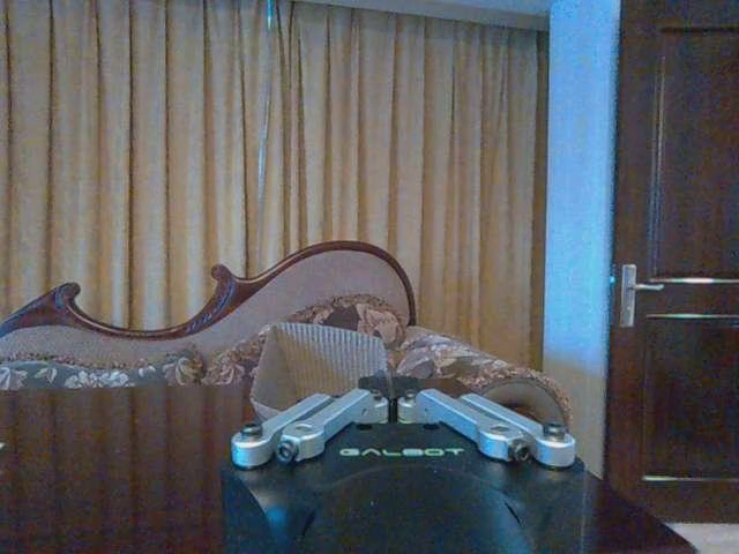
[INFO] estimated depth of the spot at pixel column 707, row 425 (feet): 5.7
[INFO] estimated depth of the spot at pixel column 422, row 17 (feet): 8.1
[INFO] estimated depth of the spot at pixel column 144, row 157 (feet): 7.2
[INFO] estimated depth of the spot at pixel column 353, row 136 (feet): 8.0
